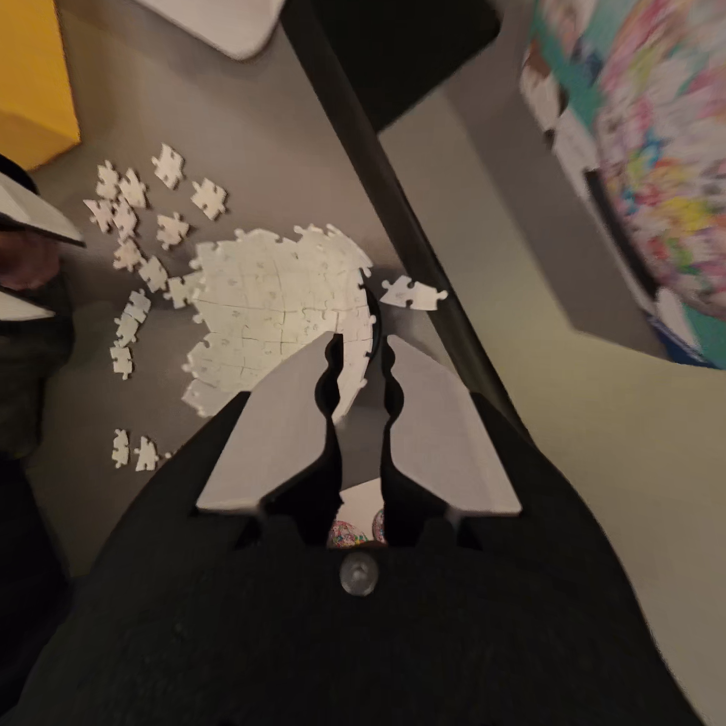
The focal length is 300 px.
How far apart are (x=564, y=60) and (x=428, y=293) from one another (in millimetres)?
128

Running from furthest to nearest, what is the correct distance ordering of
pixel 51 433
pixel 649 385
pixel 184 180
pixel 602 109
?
pixel 51 433
pixel 184 180
pixel 649 385
pixel 602 109

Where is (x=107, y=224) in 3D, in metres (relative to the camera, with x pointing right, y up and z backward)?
(-0.268, 0.146, -0.319)

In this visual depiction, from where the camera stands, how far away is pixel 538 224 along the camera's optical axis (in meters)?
0.193

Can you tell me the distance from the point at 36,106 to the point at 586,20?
0.446m

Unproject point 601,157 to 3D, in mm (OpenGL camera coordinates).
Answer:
(117, 101, -149)

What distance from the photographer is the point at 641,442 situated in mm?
186

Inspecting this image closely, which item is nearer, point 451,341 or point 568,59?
point 568,59

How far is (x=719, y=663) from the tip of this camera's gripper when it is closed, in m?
0.289

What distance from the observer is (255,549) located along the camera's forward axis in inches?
2.06

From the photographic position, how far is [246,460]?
72mm

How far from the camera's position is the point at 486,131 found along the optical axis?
0.197 m

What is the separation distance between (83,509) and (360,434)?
0.391 meters

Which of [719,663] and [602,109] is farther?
[719,663]

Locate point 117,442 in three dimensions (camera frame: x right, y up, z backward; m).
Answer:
(-0.278, -0.091, -0.345)

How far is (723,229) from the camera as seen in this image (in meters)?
0.107

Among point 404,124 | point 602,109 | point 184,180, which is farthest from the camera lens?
point 184,180

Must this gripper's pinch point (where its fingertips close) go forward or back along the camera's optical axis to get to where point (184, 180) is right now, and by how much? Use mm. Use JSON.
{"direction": "forward", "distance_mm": 140}

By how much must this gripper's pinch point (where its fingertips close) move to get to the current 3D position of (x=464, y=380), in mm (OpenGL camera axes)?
(73, -23, -75)

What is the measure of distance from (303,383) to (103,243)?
0.371 m

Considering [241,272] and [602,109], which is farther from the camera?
[241,272]

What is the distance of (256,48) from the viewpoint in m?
0.241

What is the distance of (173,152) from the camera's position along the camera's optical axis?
0.281 metres

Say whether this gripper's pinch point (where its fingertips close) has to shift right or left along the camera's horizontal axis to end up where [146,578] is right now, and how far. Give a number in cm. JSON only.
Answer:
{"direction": "left", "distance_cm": 3.6}

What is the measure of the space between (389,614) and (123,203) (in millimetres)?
411

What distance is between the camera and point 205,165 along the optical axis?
0.896 feet

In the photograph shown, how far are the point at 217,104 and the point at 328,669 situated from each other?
0.365 m
